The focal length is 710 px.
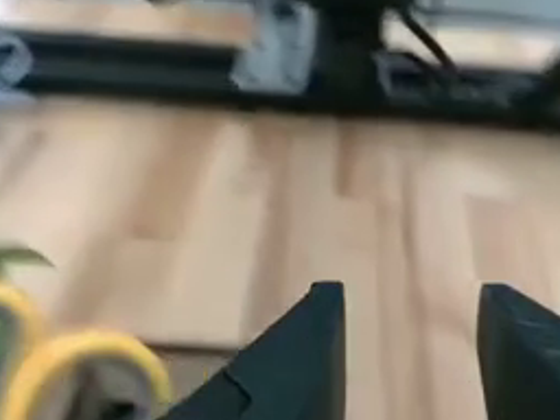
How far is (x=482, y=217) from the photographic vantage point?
45.4 centimetres

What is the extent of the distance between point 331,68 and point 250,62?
59mm

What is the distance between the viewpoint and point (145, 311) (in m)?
0.380

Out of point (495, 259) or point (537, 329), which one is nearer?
point (537, 329)

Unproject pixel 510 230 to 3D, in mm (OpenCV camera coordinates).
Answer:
(149, 13, 443)

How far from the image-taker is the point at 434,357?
36.2cm

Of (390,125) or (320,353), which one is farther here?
(390,125)

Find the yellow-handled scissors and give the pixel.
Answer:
(12, 370)

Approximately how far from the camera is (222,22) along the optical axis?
24.56 inches

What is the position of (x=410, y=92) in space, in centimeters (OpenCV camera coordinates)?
(9.8, -8.8, 52.2)

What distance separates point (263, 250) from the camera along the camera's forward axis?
42.1 cm

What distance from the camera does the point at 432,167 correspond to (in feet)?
1.616

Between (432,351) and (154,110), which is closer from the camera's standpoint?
(432,351)

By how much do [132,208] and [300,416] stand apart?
391 mm

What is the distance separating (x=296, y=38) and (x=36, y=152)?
0.192 m

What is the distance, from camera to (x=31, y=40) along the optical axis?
22.30 inches

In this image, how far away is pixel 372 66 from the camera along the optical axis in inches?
19.88

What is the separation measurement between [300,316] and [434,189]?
1.302ft
